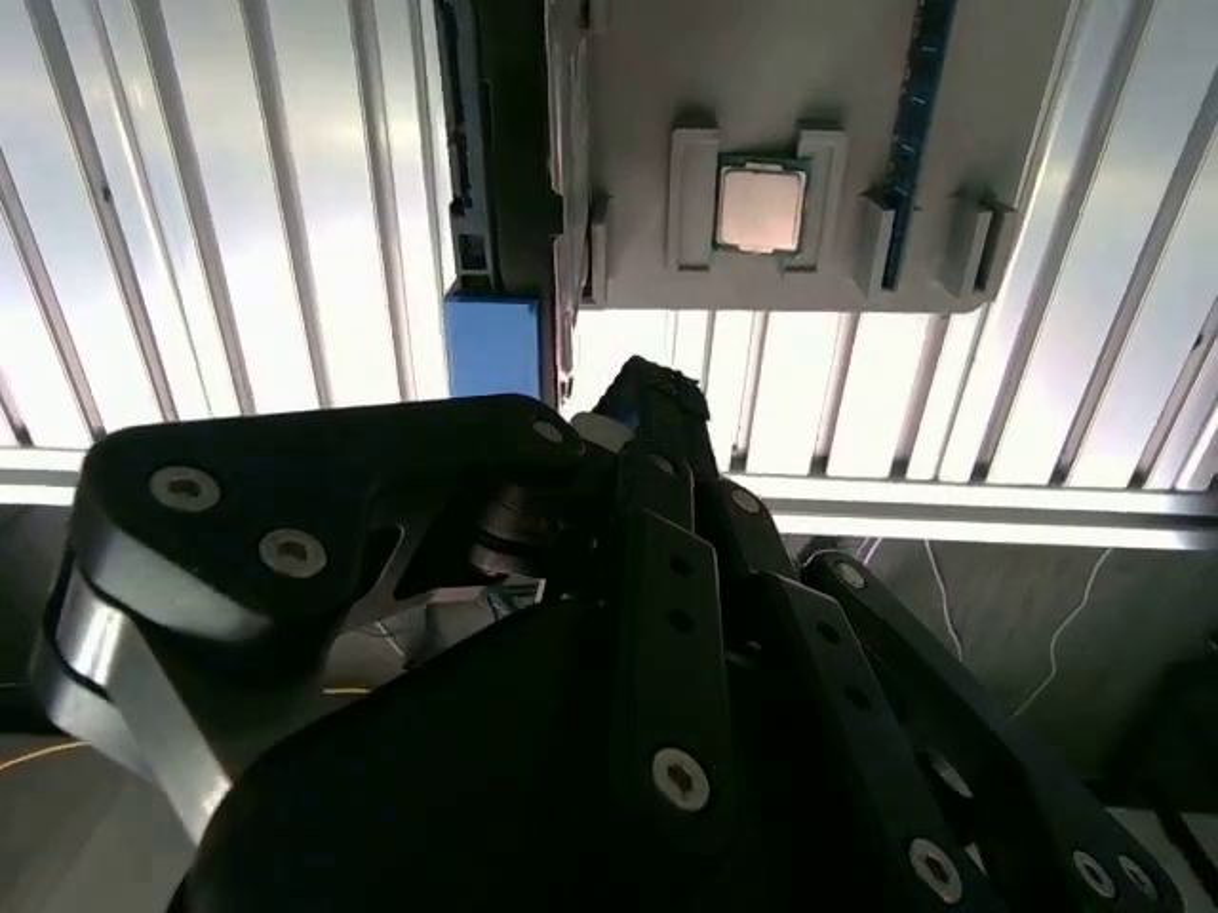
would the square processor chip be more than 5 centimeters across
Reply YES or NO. NO.
